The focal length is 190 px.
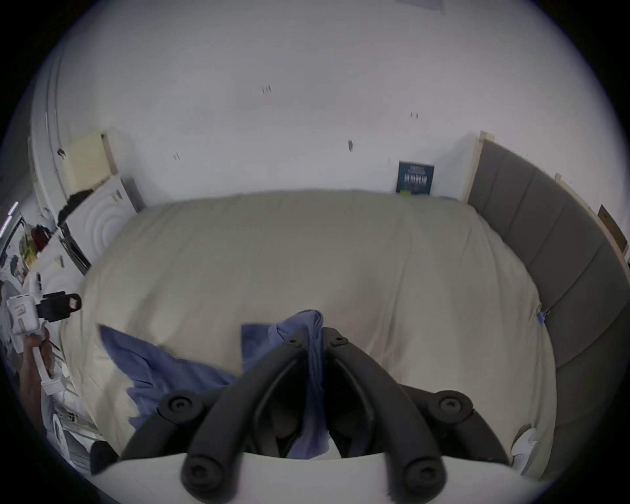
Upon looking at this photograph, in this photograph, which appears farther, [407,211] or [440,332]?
[407,211]

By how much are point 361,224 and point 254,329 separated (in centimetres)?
42.6

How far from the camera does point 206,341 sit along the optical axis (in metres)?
0.322

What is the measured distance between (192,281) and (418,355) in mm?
567

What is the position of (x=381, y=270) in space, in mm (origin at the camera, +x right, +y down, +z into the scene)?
(158, 43, 423)

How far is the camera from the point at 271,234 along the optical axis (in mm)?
569

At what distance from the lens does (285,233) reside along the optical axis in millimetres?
569

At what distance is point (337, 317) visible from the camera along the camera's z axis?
1.155 feet

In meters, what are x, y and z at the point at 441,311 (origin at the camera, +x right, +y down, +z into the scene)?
(0.266, 0.124, 0.322)

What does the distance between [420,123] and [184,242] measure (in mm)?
1056

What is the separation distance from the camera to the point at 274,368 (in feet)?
0.220

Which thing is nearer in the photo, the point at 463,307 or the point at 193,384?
the point at 193,384

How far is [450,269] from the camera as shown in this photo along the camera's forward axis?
392 millimetres

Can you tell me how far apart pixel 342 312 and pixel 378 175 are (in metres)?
0.674

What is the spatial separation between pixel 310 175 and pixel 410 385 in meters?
0.849

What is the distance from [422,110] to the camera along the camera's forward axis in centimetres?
53.5

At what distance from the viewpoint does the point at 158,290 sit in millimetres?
424

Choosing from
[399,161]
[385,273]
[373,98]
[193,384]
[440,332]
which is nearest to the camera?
[193,384]

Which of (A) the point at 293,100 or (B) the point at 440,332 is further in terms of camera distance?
(A) the point at 293,100

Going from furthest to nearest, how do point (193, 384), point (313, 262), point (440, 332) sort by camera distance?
point (313, 262), point (440, 332), point (193, 384)

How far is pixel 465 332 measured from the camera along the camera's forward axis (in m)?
0.274

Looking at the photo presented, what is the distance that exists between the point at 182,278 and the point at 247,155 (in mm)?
640

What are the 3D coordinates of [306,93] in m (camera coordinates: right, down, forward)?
(-0.033, -0.642, 0.574)
